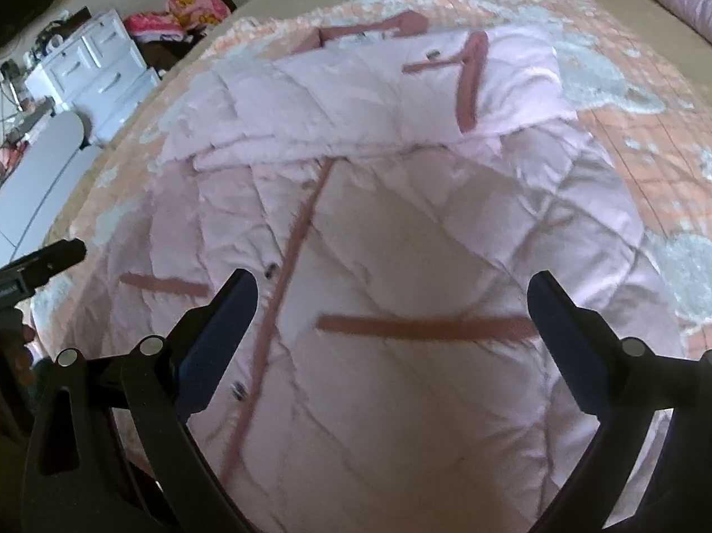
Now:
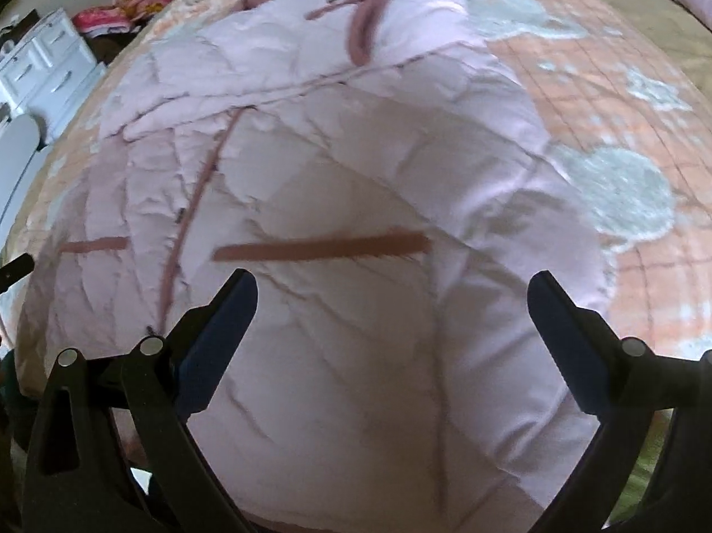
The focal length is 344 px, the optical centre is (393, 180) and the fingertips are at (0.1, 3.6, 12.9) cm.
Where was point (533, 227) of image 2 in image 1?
[635, 319]
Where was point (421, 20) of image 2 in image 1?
[522, 90]
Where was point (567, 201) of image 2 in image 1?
[660, 295]
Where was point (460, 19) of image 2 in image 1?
[558, 91]
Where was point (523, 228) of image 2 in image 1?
[628, 321]
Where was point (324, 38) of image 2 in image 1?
[428, 98]
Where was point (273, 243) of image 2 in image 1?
[389, 320]
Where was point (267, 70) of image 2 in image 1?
[366, 124]
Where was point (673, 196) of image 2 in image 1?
out of view
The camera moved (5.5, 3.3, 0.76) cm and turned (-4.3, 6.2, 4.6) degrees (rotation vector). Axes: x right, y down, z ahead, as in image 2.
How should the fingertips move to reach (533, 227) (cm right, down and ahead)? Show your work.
Same point in image 1: (635, 319)
Lens distortion: too large to triangulate
Estimated depth ≈ 15.8 cm
Right of the camera ≈ 6.8 cm
Down from the camera ≈ 2.3 cm
Offset = (right, down, depth) − fingertips = (6.8, 2.3, 15.8) − (0.1, 3.6, 12.9) = (6.7, -1.3, 2.9) cm
Would closing now pinch that exact spot? no
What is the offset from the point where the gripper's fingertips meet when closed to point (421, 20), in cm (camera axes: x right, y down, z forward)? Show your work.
Same point in image 1: (522, 90)
Lens distortion: too large to triangulate
Estimated depth ≈ 30.0 cm
Right of the camera ≈ 2.7 cm
Down from the camera ≈ -15.1 cm
Offset = (right, down, depth) − fingertips = (2.7, -15.1, 30.0) − (0.1, 3.6, 12.9) = (2.6, -18.7, 17.1) cm
Would closing now pinch that exact spot? no
